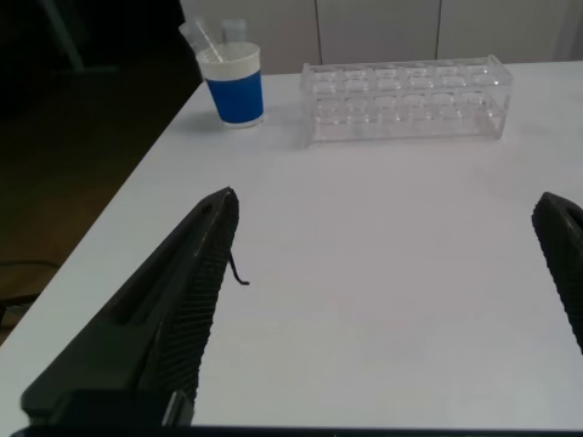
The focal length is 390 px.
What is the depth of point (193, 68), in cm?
290.1
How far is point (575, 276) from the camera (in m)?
0.095
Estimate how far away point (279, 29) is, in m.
1.244
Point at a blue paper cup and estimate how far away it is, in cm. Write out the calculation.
Location: (232, 74)
Opposite edges: (227, 44), (233, 126)
Apparent size = sqrt((233 - 227)^2 + (126 - 44)^2) = 82 px
Real size: about 10.4 cm
Depth = focal length * real size / apparent size = 390 * 10.4 / 82 = 49.5 cm
